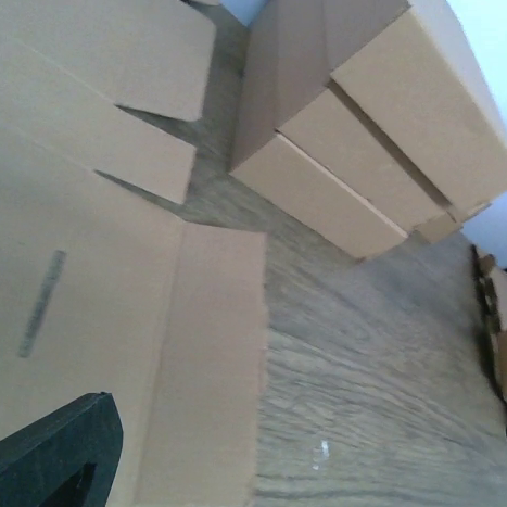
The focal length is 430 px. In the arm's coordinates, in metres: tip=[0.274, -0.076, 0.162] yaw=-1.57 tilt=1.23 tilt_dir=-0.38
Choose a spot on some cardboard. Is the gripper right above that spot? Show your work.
Cardboard: at (9, 83)
Spot straight below the gripper: (58, 489)
Error right in the picture ≈ -0.096 m
Error up in the picture ≈ 0.197 m
Picture right, in the arm's axes = (cos(yaw), sin(yaw)) = (cos(-1.57), sin(-1.57)) = (0.001, -1.000)
Picture up, in the arm's axes = (-sin(yaw), cos(yaw)) = (1.000, 0.001)
Move = error right × picture right + error up × picture up = -0.096 × (0.001, -1.000) + 0.197 × (1.000, 0.001) = (0.197, 0.096) m
Goal = tip + move = (0.274, -0.076) + (0.197, 0.096) = (0.471, 0.020) m
Distance to move = √(0.197² + 0.096²) = 0.219 m
Lined up (within 0.02 m)? 0.219 ≥ 0.02, so no
